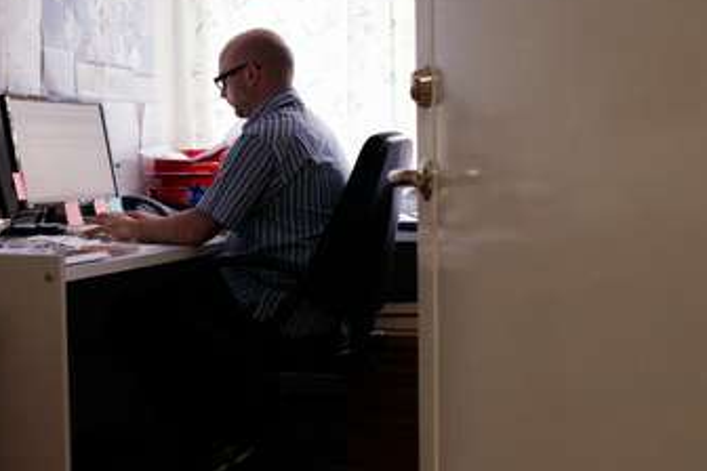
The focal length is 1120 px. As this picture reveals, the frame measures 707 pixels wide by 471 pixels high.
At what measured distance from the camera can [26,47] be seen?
2.94m

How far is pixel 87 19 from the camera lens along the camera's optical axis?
10.7ft

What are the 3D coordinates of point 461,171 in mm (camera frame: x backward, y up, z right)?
(-1137, 65, 109)

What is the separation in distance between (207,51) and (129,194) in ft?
2.13

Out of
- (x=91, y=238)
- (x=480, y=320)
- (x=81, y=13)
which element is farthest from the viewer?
(x=81, y=13)

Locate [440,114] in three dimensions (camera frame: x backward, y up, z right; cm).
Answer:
(-120, 13, 9)

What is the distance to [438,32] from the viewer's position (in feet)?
3.92

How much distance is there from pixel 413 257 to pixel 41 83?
1279mm

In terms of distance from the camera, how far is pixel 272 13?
378 centimetres

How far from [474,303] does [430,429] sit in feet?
0.68

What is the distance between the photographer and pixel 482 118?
107cm

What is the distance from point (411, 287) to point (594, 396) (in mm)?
2708

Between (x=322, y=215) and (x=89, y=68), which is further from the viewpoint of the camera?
(x=89, y=68)

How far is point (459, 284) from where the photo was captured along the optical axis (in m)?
1.14

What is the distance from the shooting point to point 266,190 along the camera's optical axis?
2.67 meters

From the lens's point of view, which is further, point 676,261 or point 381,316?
point 381,316

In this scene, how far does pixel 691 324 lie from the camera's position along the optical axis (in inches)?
29.6

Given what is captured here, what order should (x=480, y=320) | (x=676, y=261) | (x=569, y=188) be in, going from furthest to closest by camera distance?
(x=480, y=320)
(x=569, y=188)
(x=676, y=261)

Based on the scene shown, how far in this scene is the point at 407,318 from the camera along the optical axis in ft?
10.8

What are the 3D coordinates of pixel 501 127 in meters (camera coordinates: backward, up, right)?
(-1.03, 0.10, 0.13)

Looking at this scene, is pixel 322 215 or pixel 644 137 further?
pixel 322 215

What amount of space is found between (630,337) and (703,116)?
0.58 feet

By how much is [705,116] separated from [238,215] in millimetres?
1969
